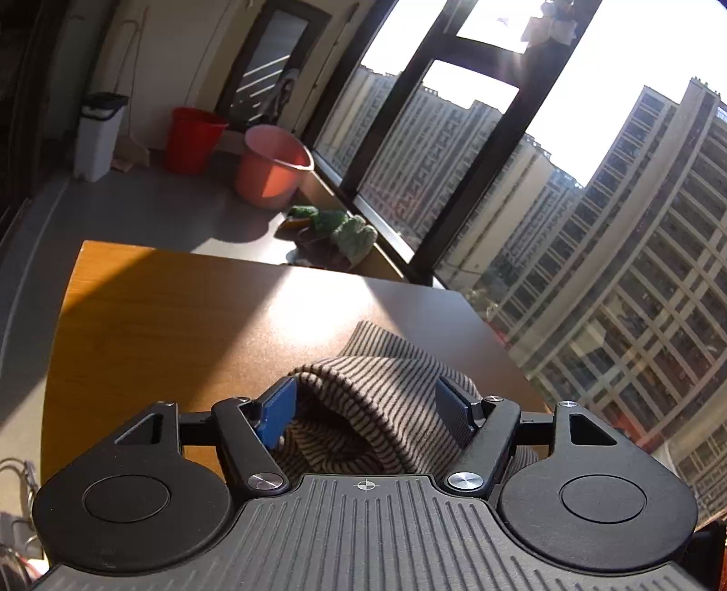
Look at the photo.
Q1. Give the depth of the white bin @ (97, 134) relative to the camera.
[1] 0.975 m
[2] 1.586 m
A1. 1

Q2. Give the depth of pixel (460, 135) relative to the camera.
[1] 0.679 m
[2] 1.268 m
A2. 2

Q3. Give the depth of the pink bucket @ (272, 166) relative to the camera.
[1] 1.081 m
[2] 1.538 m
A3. 2

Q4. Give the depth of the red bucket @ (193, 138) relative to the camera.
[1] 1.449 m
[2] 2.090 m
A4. 1

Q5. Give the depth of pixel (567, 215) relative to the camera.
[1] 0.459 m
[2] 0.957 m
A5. 2

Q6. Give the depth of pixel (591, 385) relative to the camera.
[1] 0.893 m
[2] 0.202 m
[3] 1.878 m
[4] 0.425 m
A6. 1

